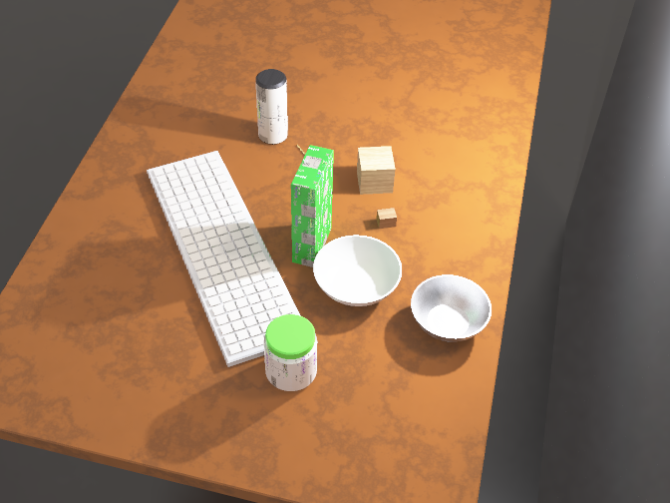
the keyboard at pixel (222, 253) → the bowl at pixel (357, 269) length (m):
0.22
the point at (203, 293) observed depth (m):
1.40
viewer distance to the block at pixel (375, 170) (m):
1.52
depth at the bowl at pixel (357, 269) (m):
1.45
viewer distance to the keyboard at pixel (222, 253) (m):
1.45
